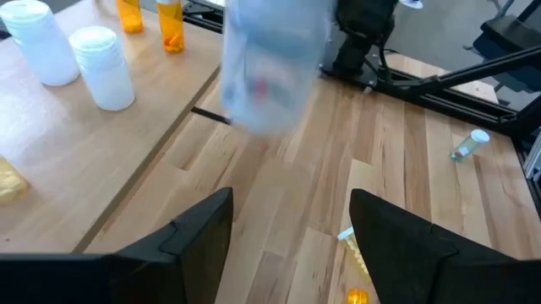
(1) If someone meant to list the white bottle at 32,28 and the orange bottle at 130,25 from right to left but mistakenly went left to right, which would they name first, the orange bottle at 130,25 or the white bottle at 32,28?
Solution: the white bottle
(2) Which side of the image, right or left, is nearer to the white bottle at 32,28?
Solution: left
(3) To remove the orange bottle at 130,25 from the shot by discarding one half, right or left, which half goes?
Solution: left
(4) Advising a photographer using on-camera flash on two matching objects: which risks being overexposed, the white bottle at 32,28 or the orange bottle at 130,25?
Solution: the white bottle
